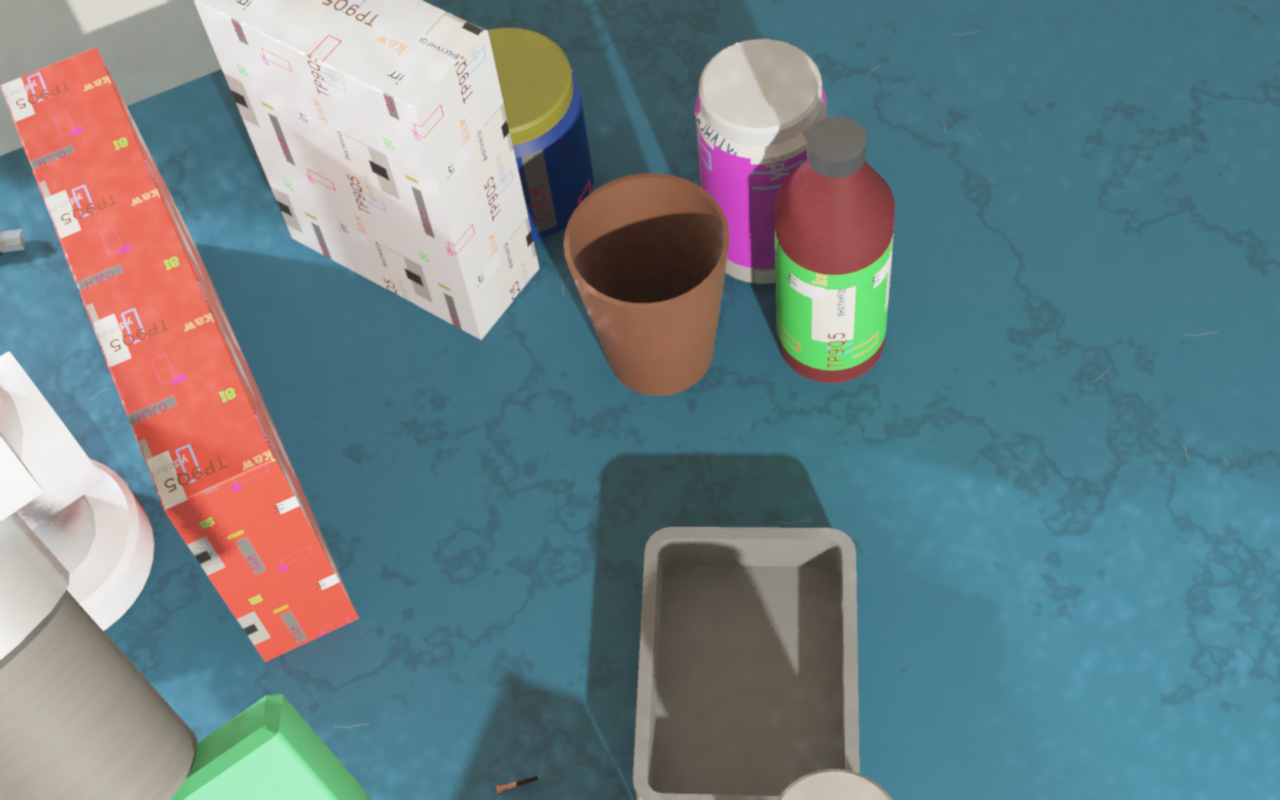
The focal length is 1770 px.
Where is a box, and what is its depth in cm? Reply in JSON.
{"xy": [176, 359], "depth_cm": 86.4}
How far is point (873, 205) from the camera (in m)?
0.926
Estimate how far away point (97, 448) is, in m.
1.059
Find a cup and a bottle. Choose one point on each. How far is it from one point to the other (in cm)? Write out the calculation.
Cup: pixel (651, 263), depth ≈ 104.5 cm
Bottle: pixel (833, 257), depth ≈ 93.4 cm
Gap in the image plane ≈ 9.6 cm
Depth gap = 104.5 − 93.4 = 11.1 cm
Total distance = √(gap in the image plane² + depth gap²) = √(9.6² + 11.1²) = 14.7 cm
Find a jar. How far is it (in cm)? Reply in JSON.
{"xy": [755, 141], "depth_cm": 96.5}
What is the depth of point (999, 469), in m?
1.005
